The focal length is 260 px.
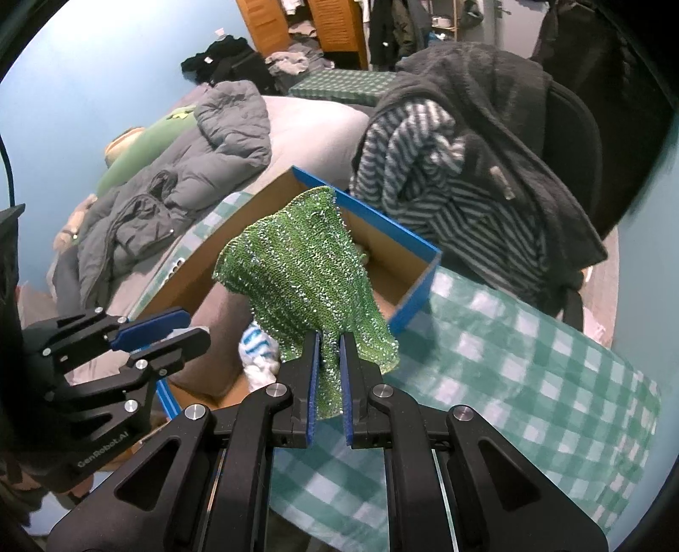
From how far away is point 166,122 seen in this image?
1076 mm

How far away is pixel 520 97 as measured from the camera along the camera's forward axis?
26.4 centimetres

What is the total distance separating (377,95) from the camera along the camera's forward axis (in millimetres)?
1207

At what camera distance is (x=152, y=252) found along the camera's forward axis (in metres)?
0.827

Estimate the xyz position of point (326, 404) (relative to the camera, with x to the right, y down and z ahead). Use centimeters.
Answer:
(-0.1, 6.7, 12.5)

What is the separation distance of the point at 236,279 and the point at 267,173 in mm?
869

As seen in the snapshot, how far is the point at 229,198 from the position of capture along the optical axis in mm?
496

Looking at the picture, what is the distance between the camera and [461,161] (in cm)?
33.9

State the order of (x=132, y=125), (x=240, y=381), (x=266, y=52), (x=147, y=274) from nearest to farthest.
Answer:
(x=240, y=381), (x=147, y=274), (x=132, y=125), (x=266, y=52)

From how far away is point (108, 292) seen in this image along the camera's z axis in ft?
2.727

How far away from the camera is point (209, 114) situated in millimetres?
947

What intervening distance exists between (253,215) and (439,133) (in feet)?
0.988

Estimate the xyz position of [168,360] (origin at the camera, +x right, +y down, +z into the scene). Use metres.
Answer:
(-0.087, 0.047, 0.119)

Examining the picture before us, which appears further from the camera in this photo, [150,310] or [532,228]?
[532,228]

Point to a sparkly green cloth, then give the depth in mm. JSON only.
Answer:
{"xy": [305, 272], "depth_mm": 117}

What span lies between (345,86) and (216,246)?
1.572 metres

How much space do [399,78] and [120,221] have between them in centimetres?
100.7

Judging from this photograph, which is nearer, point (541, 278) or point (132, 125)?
point (541, 278)
